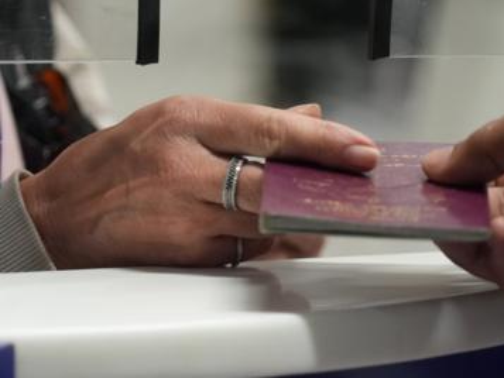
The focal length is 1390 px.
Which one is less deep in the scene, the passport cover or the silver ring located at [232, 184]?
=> The passport cover sits closer.
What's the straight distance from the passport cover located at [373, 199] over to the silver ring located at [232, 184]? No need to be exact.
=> Close to 12 cm.
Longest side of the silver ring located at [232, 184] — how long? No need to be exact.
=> Best guess, 2 cm.
